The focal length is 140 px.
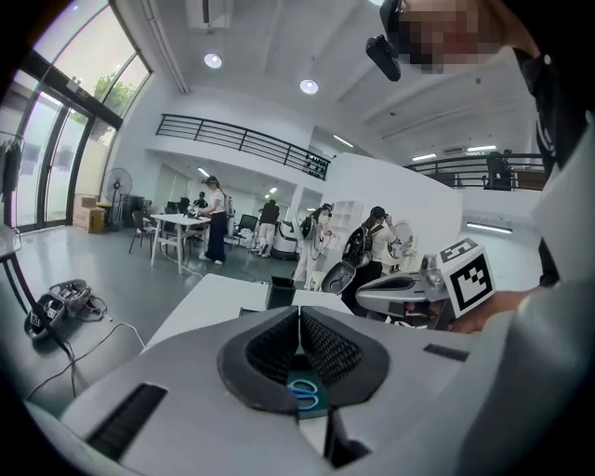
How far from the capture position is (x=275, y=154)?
424.8cm

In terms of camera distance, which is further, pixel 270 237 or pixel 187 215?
pixel 270 237

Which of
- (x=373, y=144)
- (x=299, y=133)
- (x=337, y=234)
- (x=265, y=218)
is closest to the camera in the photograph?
(x=337, y=234)

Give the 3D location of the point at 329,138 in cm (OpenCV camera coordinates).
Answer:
(138.7, -447.5, 557.5)

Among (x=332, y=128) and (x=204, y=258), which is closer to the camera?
(x=204, y=258)

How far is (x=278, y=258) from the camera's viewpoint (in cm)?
393.7

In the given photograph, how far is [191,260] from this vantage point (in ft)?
7.191

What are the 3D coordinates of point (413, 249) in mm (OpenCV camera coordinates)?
(1652, 188, 1701)

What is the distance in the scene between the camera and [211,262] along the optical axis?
8.002 feet

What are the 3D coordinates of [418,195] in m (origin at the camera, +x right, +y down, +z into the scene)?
(1.908, -0.656, 1.791)

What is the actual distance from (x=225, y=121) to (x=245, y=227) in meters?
3.659

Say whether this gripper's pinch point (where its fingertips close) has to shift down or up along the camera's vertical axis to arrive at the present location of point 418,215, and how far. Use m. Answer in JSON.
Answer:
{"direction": "up", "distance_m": 0.386}

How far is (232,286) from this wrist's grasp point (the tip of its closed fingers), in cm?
59.9

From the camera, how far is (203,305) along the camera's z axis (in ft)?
1.327

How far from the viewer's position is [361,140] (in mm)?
5051

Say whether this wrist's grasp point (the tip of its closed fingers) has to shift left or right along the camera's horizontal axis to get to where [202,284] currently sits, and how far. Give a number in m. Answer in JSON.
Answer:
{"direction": "left", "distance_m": 0.430}

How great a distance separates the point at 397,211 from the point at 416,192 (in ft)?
1.459

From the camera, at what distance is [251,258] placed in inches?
132.52

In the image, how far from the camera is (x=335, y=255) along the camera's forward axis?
2811 millimetres

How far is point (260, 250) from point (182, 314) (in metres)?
3.328

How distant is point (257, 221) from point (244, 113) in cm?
379.2

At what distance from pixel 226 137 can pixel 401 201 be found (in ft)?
16.714

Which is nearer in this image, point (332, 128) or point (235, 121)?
point (235, 121)

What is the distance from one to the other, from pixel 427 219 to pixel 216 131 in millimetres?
5832

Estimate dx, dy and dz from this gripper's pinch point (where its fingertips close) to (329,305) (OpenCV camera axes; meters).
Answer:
(0.144, 0.290, 0.541)

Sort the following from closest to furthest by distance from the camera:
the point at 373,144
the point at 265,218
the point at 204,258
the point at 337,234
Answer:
the point at 204,258 < the point at 337,234 < the point at 265,218 < the point at 373,144

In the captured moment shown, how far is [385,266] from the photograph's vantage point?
1921 mm
